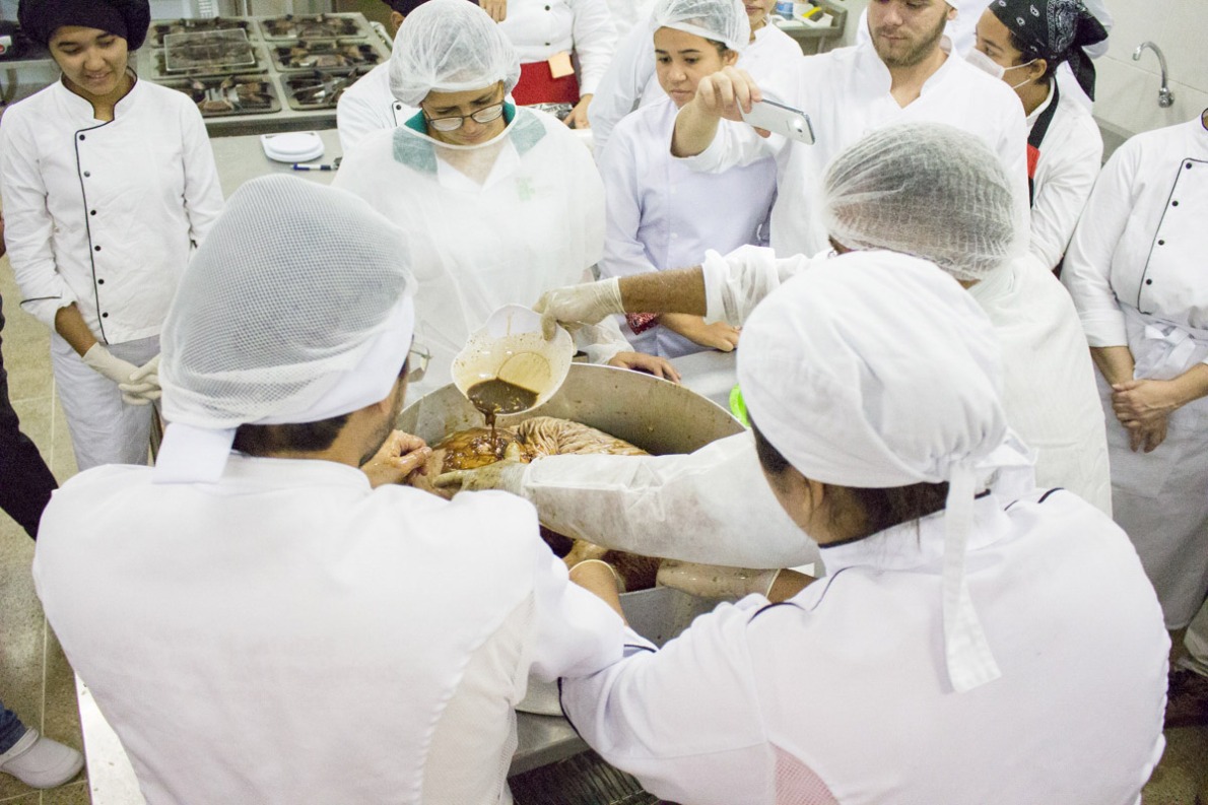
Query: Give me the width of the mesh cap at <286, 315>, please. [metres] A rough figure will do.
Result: 0.21m
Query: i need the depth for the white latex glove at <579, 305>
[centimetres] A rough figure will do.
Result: 152cm
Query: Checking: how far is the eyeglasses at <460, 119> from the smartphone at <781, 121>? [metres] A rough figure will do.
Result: 0.50m
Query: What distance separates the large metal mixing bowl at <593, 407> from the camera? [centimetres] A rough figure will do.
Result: 157cm
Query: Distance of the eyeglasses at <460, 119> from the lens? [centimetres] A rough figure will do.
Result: 170cm
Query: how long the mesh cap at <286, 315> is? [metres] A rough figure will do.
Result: 0.29m
